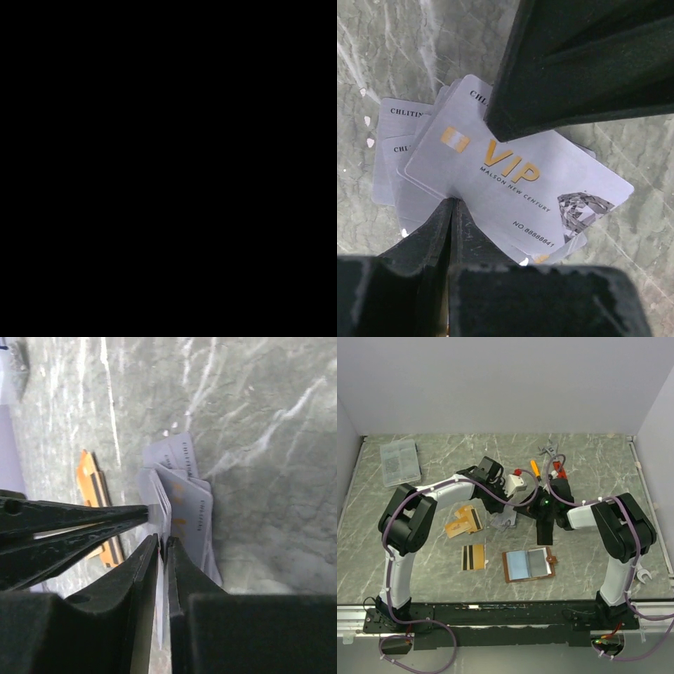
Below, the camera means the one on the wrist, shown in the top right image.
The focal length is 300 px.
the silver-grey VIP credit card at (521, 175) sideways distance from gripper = right 3.2 cm
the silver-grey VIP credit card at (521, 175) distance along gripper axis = 1.0 cm
